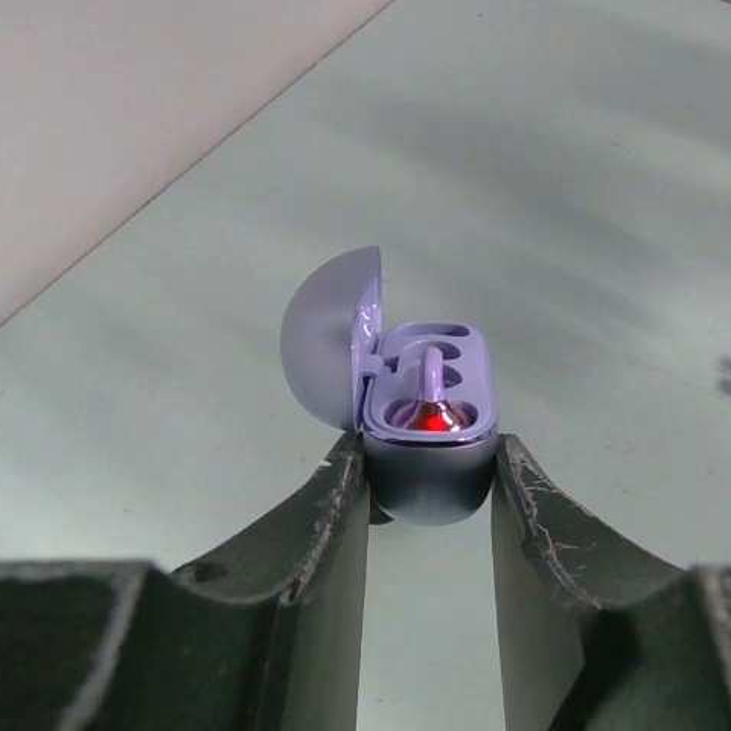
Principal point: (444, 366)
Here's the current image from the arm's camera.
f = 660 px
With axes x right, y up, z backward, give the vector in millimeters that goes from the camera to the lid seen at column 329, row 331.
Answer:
(-22, 7, -127)
